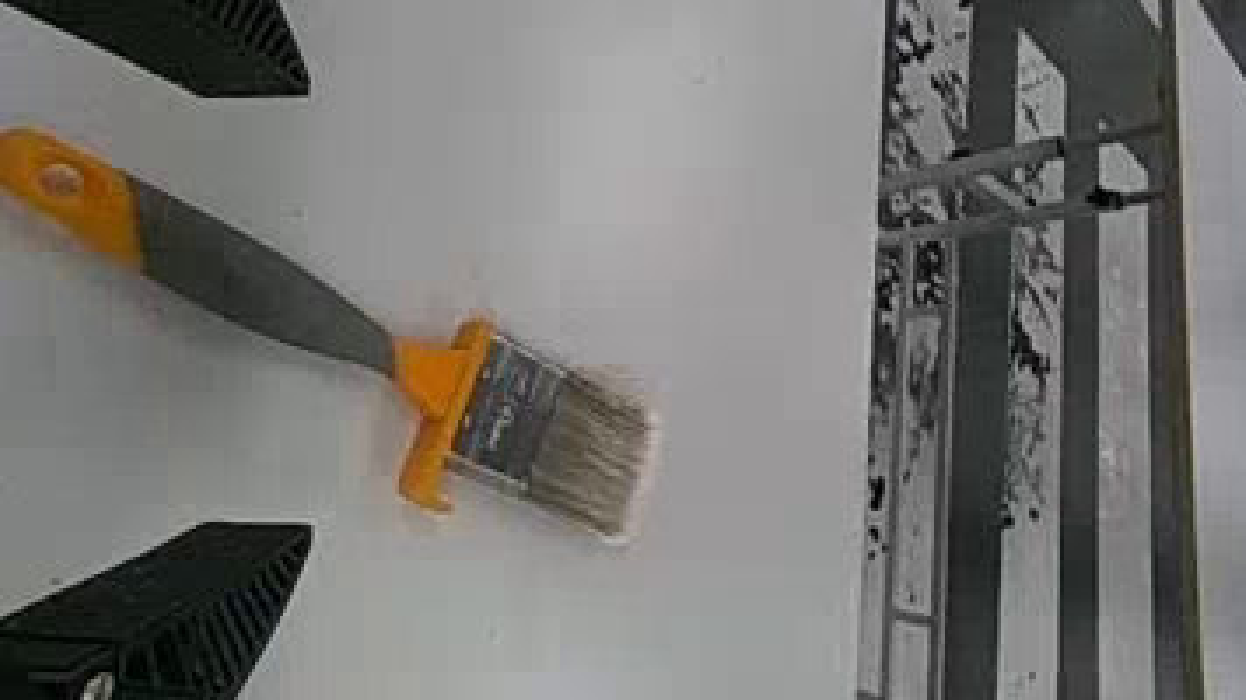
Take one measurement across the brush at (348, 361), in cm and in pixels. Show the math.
Actual size ≈ 21.5 cm
Edge pixels: (28, 206), (635, 501)
Apparent size = √((635 - 28)² + (501 - 206)²) = 675 px
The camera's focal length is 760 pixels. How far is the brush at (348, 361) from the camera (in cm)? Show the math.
Depth = focal length · actual size / apparent size = 760 · 21.5 / 675 = 24.2 cm
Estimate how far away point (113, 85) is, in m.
0.21
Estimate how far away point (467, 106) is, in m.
0.28
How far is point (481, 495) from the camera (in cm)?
27.0
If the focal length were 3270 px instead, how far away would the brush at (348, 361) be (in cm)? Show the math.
Depth = focal length · actual size / apparent size = 3270 · 21.5 / 675 = 104.2 cm
